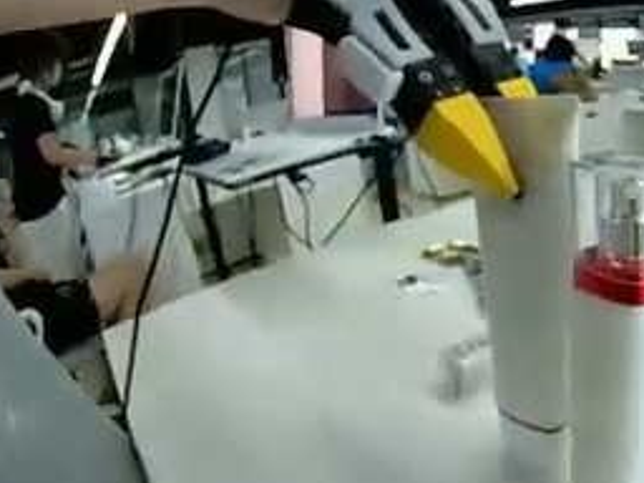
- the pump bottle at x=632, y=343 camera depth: 16 cm.
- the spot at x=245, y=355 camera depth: 46 cm.
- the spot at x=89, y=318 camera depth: 158 cm.
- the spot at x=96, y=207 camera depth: 182 cm.
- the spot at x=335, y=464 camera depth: 29 cm.
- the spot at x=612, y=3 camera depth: 466 cm.
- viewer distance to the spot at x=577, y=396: 19 cm.
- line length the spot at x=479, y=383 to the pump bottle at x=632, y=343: 19 cm.
